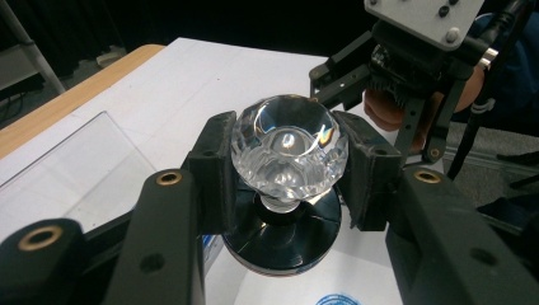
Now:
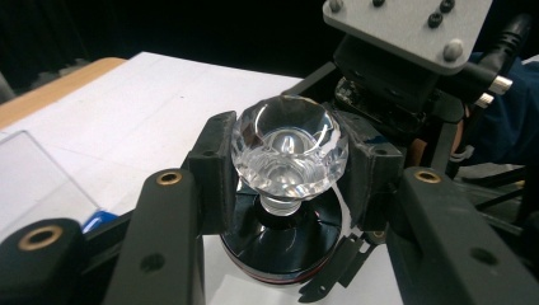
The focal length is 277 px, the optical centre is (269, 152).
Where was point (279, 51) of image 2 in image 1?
[306, 30]
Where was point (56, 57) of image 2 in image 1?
[93, 45]
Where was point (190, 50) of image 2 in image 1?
[218, 32]
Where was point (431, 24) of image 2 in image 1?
[441, 14]
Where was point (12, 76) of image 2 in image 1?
[56, 65]
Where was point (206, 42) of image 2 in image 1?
[234, 24]
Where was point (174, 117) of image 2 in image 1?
[213, 98]
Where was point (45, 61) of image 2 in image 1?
[83, 50]
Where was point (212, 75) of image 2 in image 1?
[245, 57]
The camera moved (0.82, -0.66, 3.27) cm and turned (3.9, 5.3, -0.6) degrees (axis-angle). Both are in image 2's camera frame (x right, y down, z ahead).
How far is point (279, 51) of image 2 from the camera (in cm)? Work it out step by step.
In image 1: (306, 30)
Lens distortion: small
Corrected for the turn = (306, 30) rotated by (-3.9, -5.3, 0.6) degrees = (281, 53)
Shift in x = 281 - 279 = 2 px, too small to triangulate
Estimated depth: about 80.8 cm
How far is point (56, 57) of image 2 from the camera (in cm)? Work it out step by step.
In image 1: (93, 45)
Lens distortion: small
Corrected for the turn = (93, 45) rotated by (-3.9, -5.3, 0.6) degrees = (61, 58)
Shift in x = 61 - 56 = 5 px, too small to triangulate
Estimated depth: about 180.8 cm
